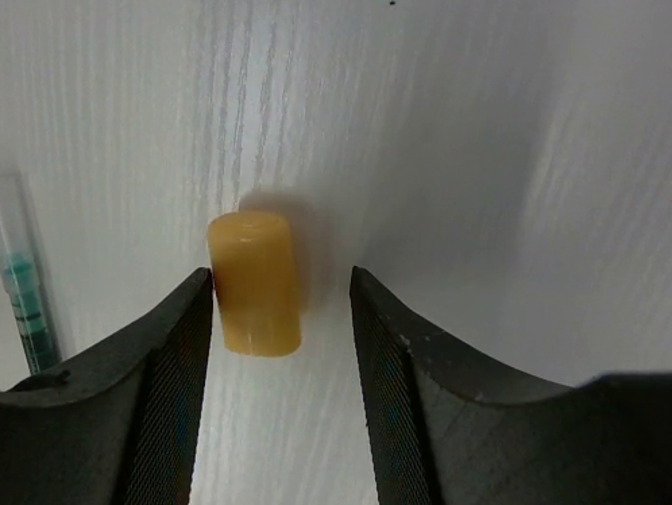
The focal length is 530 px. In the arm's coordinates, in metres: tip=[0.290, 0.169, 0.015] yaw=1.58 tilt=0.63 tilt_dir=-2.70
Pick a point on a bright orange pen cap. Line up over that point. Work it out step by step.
Bright orange pen cap: pixel (255, 284)
Going straight down, the gripper lands at: (279, 283)
Error right in the picture ≈ -0.005 m
Error up in the picture ≈ 0.002 m
Picture right, in the arm's axes = (cos(yaw), sin(yaw)) = (cos(1.58), sin(1.58)) = (-0.009, 1.000)
Picture up, in the arm's axes = (-sin(yaw), cos(yaw)) = (-1.000, -0.009)
Move = error right · picture right + error up · picture up = -0.005 · (-0.009, 1.000) + 0.002 · (-1.000, -0.009) = (-0.002, -0.005) m
New position = tip + move = (0.290, 0.169) + (-0.002, -0.005) = (0.288, 0.164) m
Distance to move = √((-0.002)² + (-0.005)²) = 0.005 m
Lined up before the move (within 0.02 m)? 0.005 < 0.02, so yes
